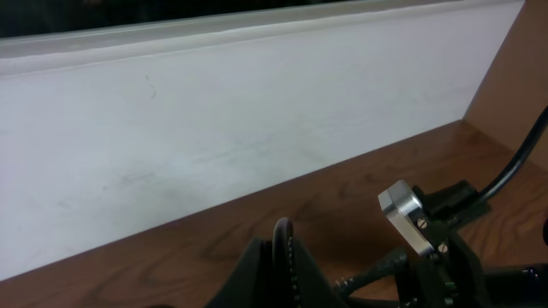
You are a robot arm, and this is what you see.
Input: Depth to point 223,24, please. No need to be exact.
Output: Roughly 0.42 m.
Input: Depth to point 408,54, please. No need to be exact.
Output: Roughly 0.61 m.
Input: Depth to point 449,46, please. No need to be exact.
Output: Roughly 0.66 m.
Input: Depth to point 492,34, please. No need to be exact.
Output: Roughly 0.71 m.
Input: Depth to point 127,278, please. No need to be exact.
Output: Roughly 0.49 m.
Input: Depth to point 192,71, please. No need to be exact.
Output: Roughly 0.41 m.
